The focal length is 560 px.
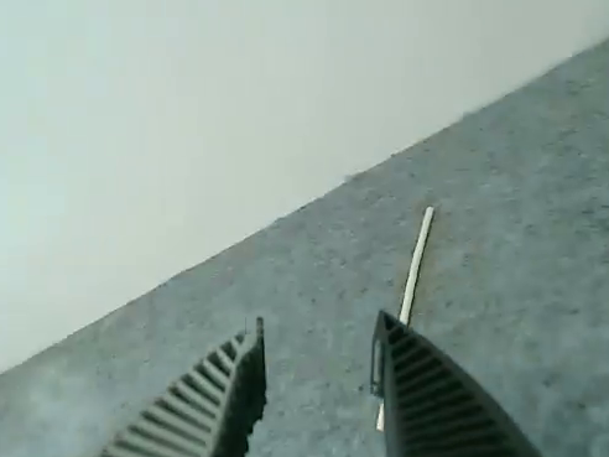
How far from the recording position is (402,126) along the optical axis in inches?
19.68

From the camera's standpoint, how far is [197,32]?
0.421m

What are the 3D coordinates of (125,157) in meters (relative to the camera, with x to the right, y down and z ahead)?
(-0.145, -0.057, 0.460)

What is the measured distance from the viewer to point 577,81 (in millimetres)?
421

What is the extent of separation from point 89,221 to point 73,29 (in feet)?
0.509

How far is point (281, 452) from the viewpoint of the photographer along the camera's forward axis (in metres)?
0.299

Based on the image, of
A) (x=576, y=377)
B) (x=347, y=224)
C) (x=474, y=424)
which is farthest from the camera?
(x=347, y=224)

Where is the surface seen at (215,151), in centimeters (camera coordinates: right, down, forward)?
(-7.5, -6.5, 47.4)

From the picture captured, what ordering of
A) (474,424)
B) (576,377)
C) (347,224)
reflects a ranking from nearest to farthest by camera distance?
(474,424)
(576,377)
(347,224)

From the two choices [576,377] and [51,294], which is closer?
[576,377]

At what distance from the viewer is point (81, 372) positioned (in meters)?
0.406

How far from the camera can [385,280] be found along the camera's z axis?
35.3 cm

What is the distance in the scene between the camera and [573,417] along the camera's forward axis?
0.830ft

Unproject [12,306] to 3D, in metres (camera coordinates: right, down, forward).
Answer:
(-0.250, 0.067, 0.489)

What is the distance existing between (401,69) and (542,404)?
0.304 meters

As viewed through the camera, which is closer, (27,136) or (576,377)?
(576,377)

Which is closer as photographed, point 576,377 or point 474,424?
point 474,424

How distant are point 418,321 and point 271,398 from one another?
96mm

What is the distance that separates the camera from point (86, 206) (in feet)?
1.546

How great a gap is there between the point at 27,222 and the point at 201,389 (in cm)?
42.4

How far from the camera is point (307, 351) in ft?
1.114

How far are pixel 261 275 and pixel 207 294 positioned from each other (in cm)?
4.4

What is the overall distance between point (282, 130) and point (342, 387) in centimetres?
24.1
